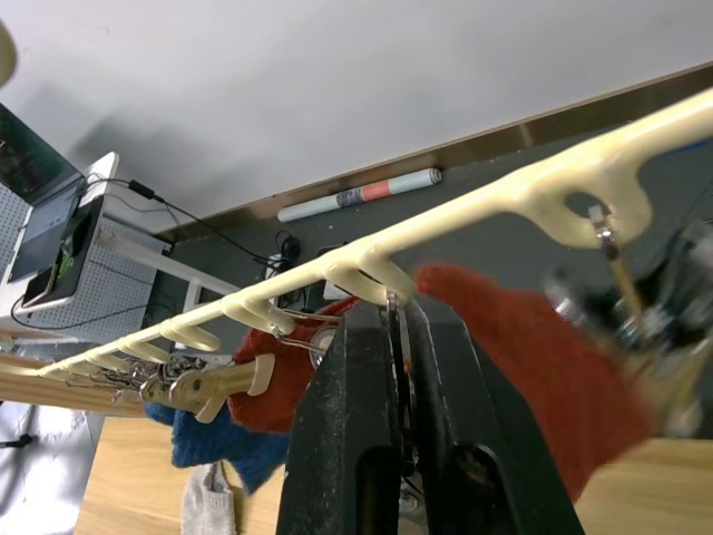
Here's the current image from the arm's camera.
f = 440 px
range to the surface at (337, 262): 94 mm
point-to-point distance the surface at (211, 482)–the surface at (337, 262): 436 mm
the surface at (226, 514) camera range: 411 mm
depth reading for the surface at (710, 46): 811 mm
